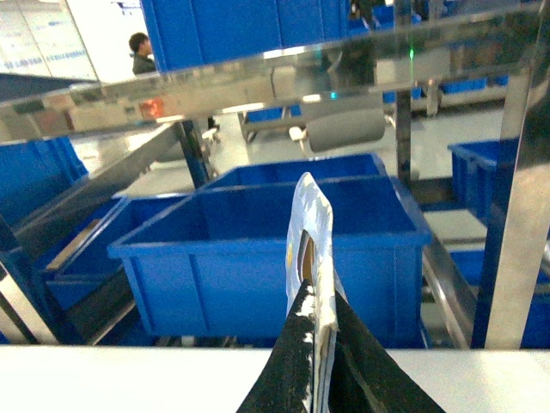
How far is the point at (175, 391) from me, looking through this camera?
about 42.4 centimeters

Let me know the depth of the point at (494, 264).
about 34.3 centimeters

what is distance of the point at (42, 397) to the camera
about 44.6 centimeters

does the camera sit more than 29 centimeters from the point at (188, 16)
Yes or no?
yes

